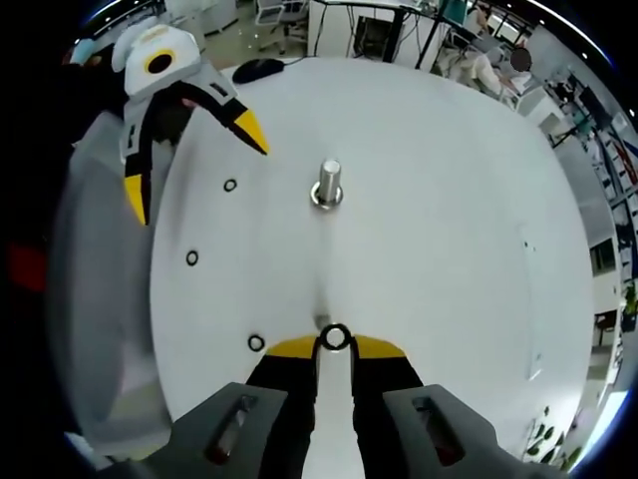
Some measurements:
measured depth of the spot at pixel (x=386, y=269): 21.9 centimetres.
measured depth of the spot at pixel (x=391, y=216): 23.8 centimetres.
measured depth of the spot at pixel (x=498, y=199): 26.5 centimetres.
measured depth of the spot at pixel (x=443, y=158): 27.4 centimetres.
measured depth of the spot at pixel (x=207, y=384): 16.9 centimetres.
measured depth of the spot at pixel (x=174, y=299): 19.3 centimetres.
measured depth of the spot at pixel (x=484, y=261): 23.1 centimetres.
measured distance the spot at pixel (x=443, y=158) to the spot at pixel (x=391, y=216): 15.1 centimetres.
